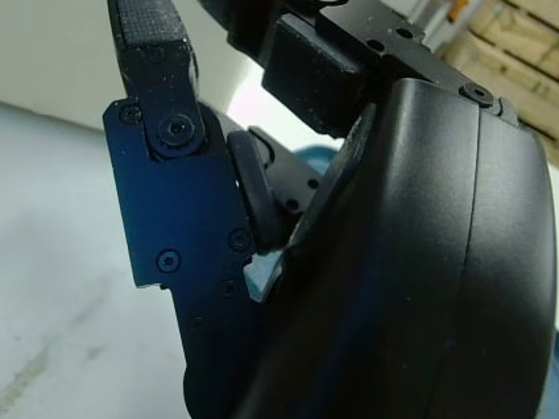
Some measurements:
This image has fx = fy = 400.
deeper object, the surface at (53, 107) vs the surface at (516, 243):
The surface at (53, 107)
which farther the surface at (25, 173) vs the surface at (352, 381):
The surface at (25, 173)
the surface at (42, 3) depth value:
0.176 m
